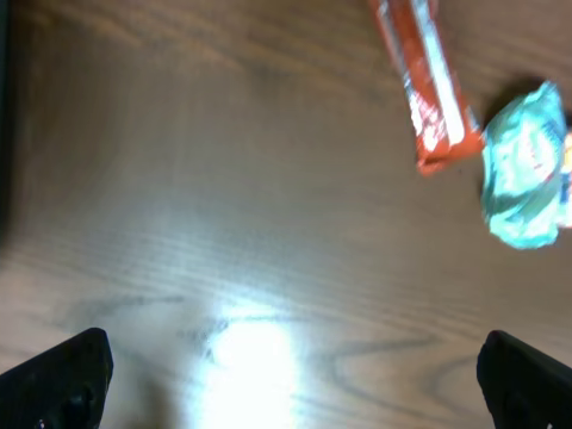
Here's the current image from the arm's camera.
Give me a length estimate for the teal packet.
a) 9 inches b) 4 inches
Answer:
b)
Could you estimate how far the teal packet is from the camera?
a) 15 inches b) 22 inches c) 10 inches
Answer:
c)
